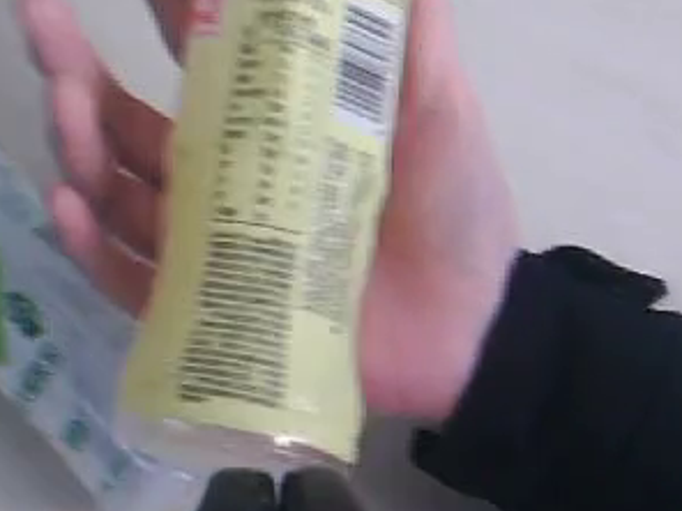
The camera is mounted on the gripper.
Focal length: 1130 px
[request] The spot at x=14, y=54 is how far from the camera? I need it in inches.
[reply] 18.0
[request] Please tell me the depth of the spot at x=291, y=314 as seen from the camera. I need it in inches.
[reply] 7.9
[request] whats closer to the camera the spot at x=339, y=141 or the spot at x=643, y=408
[reply] spot at x=339, y=141
[request] Hey, which is nearer the camera, the spot at x=33, y=109 or the spot at x=79, y=206?
[reply] spot at x=79, y=206
[request] how far between the spot at x=79, y=206 and the spot at x=581, y=148
I need it in inches.
[reply] 10.1
[request] Can you tell if the spot at x=581, y=148 is more than 13 inches away from the camera? (yes/no)
[reply] yes
[request] How far are the spot at x=643, y=408 and the spot at x=339, y=141 from each other? I need it in inches.
[reply] 6.1
[request] How far are the spot at x=14, y=54 and the spot at x=33, y=109 from each other? I need it in inches.
[reply] 1.1
